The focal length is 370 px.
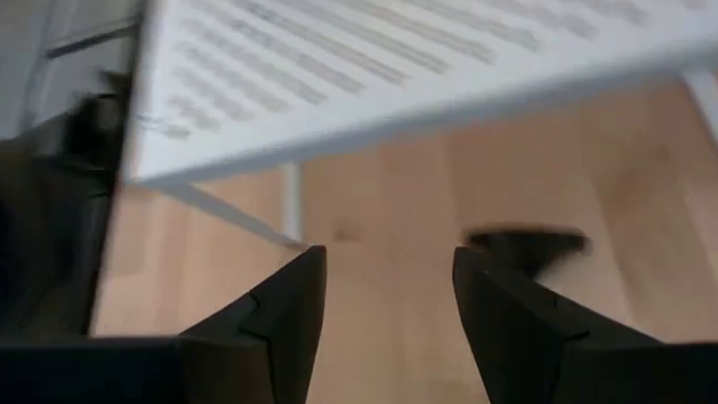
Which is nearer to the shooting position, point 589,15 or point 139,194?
point 589,15

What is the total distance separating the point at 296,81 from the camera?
5.91 inches

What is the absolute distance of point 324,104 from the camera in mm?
142

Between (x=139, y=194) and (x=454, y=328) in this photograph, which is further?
(x=139, y=194)

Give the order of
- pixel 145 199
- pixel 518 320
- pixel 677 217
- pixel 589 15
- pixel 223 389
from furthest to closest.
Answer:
pixel 145 199 > pixel 677 217 > pixel 589 15 > pixel 518 320 > pixel 223 389

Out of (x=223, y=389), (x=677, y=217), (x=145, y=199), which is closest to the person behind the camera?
(x=223, y=389)

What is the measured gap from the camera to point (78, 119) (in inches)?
14.05

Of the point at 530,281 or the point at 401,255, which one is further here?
the point at 401,255

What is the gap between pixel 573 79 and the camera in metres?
0.12

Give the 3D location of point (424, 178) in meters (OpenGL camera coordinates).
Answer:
(0.050, 0.018, -0.284)

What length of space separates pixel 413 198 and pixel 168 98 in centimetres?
17.7

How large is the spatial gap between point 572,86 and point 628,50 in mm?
18

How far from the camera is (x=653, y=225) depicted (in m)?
0.23

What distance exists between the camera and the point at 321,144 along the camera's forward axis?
5.58 inches

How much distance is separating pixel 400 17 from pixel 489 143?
15.8 cm

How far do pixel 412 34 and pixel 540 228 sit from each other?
0.17 metres

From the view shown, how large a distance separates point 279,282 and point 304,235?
0.22m

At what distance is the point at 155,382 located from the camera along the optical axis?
34 millimetres

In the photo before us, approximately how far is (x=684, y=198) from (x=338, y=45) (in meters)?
0.23

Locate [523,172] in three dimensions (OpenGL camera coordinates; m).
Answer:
(0.118, 0.021, -0.264)

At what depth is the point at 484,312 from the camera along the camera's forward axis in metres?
0.09

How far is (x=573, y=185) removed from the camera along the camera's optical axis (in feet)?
0.83

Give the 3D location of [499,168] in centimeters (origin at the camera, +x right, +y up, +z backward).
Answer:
(10.3, 2.5, -27.0)
